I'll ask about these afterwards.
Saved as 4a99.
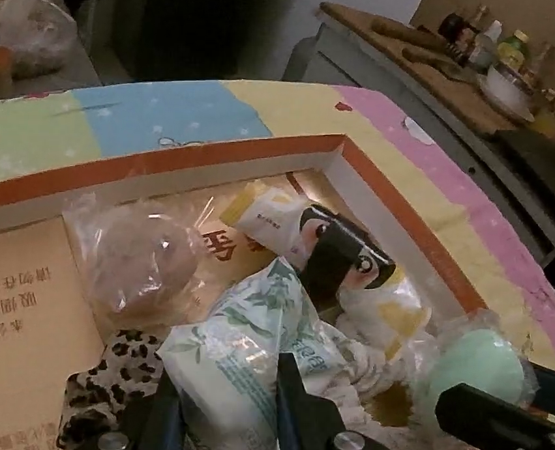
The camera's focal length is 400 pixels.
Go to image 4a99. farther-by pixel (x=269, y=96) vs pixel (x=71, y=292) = 19.1 centimetres
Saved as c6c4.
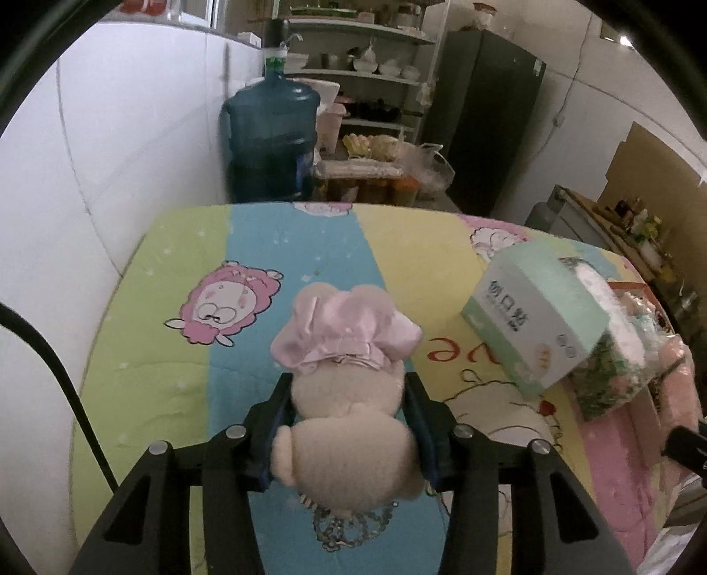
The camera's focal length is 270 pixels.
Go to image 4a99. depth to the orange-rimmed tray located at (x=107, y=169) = 18.3 centimetres
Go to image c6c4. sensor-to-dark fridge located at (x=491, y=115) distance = 125.0 centimetres
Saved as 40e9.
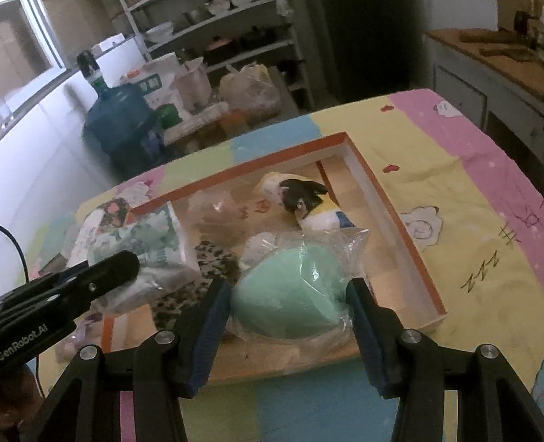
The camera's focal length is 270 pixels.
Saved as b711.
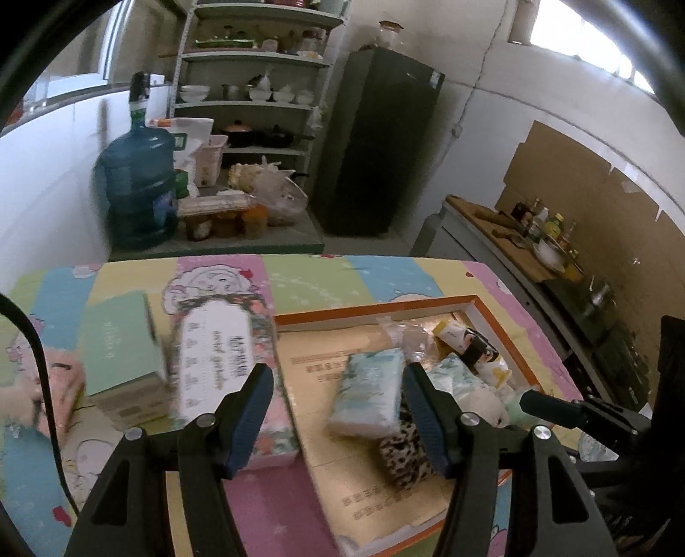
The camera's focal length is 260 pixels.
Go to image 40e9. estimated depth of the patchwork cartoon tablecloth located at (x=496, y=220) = 19.5 centimetres
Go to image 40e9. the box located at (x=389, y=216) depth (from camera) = 21.9 centimetres
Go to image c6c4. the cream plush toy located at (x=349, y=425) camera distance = 8.0 centimetres
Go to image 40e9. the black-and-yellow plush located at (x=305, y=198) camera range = 23.3 centimetres
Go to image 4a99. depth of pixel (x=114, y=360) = 12.9 centimetres
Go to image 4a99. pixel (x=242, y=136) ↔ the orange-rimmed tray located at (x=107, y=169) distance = 12.8 centimetres
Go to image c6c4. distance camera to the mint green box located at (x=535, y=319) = 13.9 centimetres
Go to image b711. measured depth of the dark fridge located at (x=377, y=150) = 158.8 centimetres
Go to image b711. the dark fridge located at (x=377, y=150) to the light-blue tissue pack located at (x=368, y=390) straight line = 178.2 centimetres
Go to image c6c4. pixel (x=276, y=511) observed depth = 10.5 centimetres
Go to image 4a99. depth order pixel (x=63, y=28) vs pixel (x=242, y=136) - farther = pixel (x=63, y=28)
